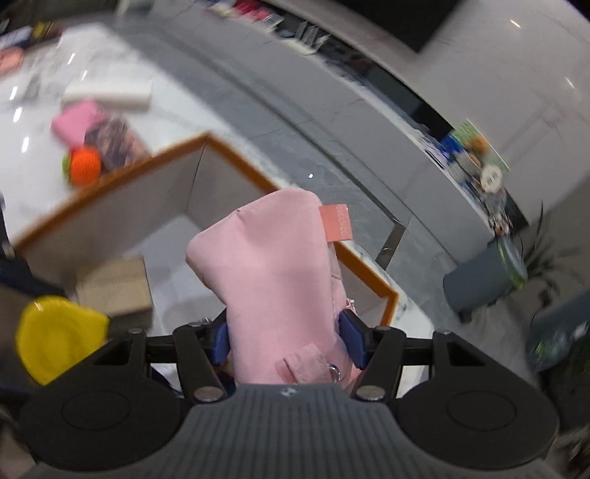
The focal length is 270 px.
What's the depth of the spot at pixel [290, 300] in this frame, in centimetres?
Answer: The spot at pixel [290, 300] sits about 11.5 cm away.
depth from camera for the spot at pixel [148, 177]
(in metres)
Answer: Its depth is about 0.182 m.
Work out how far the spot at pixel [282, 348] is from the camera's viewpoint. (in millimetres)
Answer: The depth is 108 mm.
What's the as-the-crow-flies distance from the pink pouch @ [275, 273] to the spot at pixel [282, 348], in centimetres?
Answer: I'd say 3.2 cm.
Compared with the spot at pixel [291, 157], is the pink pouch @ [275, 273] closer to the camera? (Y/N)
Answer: Y
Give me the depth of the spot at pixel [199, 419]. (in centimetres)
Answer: Approximately 4.6 cm.
